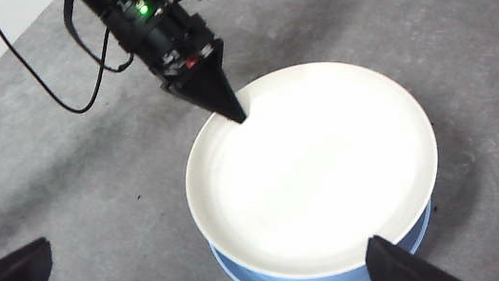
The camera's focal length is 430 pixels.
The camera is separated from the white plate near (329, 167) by 38 cm.
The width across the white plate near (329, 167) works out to 20 cm.
